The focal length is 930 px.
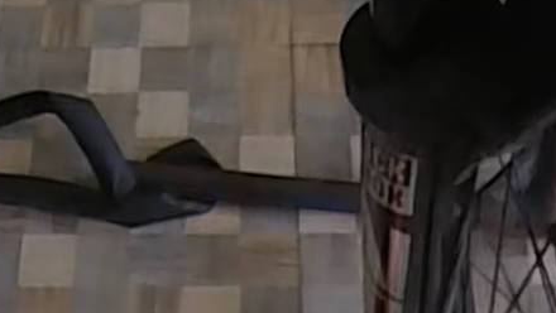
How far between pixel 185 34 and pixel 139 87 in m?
0.10

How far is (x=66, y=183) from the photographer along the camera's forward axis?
1149 millimetres

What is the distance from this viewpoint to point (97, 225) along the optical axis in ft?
3.62

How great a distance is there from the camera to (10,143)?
1.15 meters

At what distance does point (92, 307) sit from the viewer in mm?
1064

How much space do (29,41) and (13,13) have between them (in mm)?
50

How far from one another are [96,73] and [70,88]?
40 mm

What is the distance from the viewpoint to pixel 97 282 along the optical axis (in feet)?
3.53

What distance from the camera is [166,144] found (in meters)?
1.13

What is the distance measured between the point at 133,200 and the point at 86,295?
0.407ft

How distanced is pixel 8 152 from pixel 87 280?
0.20 metres

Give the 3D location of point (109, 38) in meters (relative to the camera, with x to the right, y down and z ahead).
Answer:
(-0.225, -0.157, 1.226)

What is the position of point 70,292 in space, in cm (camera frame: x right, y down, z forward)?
(-24.3, 15.9, 107.5)

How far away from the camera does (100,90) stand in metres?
1.19

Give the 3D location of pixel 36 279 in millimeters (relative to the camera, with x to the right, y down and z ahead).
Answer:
(-285, 145, 1078)

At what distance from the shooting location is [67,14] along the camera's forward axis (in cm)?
124.2

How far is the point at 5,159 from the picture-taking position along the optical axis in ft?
3.77

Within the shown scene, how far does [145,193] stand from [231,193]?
10.6 cm
